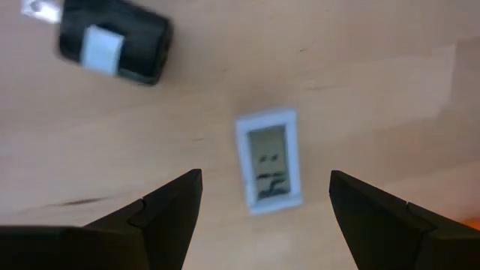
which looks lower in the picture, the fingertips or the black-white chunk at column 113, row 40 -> The fingertips are lower in the picture.
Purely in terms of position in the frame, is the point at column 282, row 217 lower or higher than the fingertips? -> The point at column 282, row 217 is lower in the frame.
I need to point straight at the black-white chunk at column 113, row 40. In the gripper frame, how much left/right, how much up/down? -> Move 6.2 centimeters left and 5.9 centimeters up.
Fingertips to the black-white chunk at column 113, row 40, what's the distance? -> About 8.6 centimeters straight-line.
